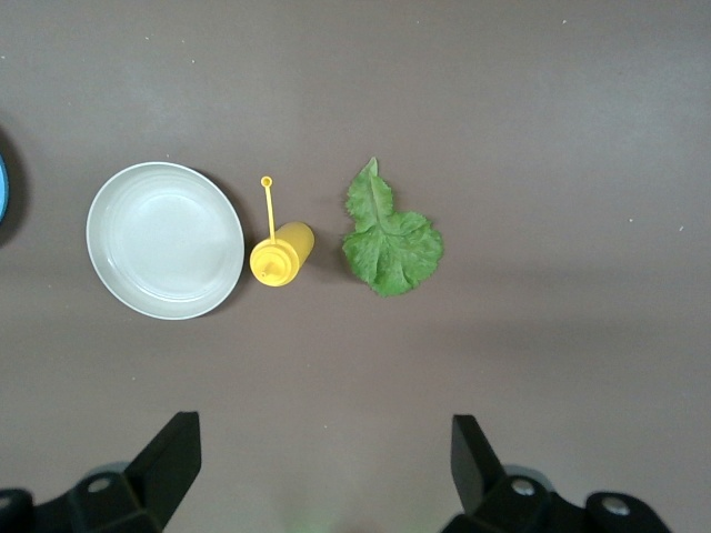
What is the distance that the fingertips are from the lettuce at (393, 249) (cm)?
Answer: Roughly 38.7 centimetres.
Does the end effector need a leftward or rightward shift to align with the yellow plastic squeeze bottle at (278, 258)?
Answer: I'm going with left.
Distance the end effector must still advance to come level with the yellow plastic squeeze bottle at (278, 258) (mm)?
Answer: Around 243 millimetres forward.
